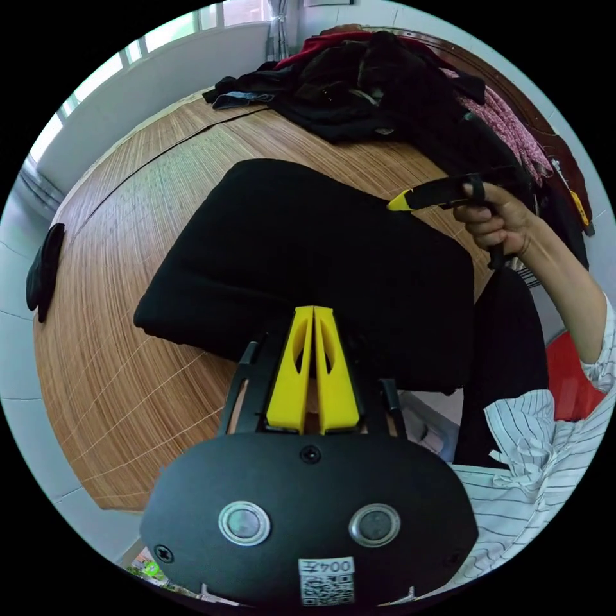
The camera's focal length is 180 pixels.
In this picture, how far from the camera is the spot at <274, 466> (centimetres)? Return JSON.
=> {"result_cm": 4}
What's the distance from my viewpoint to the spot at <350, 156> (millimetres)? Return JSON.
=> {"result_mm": 284}
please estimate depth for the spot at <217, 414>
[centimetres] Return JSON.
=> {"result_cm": 18}
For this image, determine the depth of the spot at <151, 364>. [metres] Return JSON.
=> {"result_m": 0.19}
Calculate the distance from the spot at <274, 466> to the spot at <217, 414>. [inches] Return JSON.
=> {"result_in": 8}
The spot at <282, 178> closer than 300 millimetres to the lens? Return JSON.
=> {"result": true}
